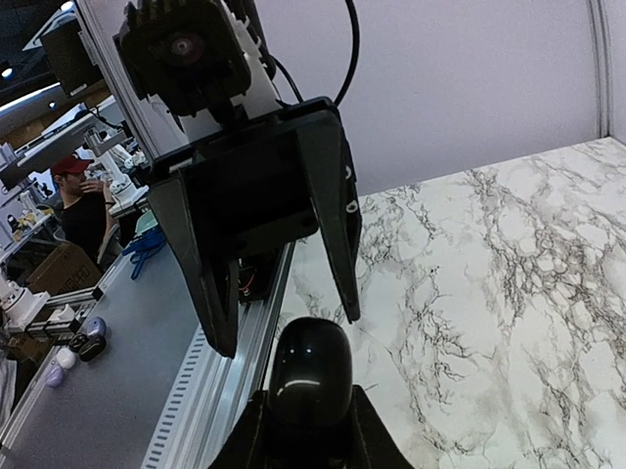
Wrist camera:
(1) the depth at the red cap at (70, 166)? Round it. Tell me briefly.
Solution: Maybe 59 in.
(2) What's the camera depth reading for the cardboard box at (44, 266)? Round it. Tell me briefly.
Solution: Roughly 84 in.
(3) Is the gap between the camera and point (403, 46) smaller than 29 in?
Solution: yes
(4) I'd like to know which is nearer the camera: point (167, 260) or point (104, 263). Answer in a sentence.
Solution: Pretty sure it's point (167, 260).
(5) How far back from the lens is point (290, 348)? Round it. Tell me briefly.
Solution: Approximately 3 in.
